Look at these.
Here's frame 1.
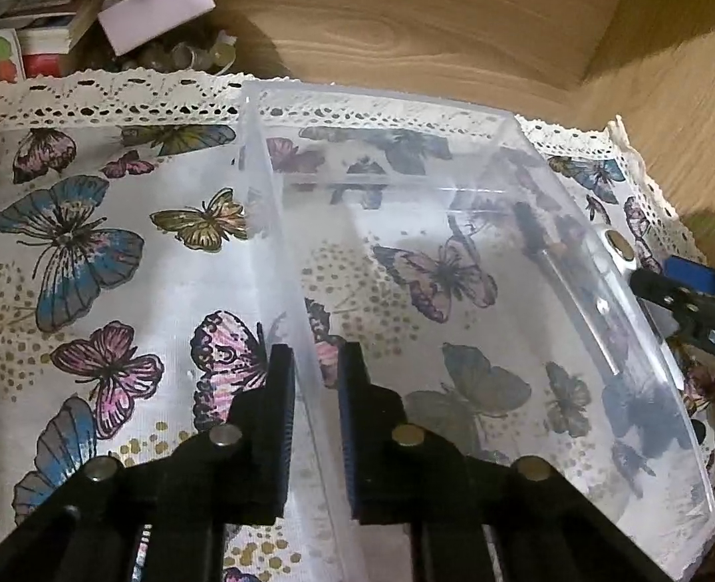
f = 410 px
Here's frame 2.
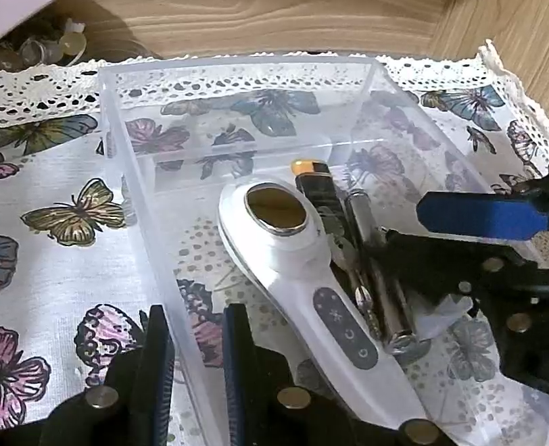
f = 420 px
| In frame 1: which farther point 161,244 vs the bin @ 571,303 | bin @ 571,303 |
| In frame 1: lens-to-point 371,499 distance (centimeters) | 7 |
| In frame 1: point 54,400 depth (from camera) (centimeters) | 13 |
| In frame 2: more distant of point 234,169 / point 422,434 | point 234,169 |
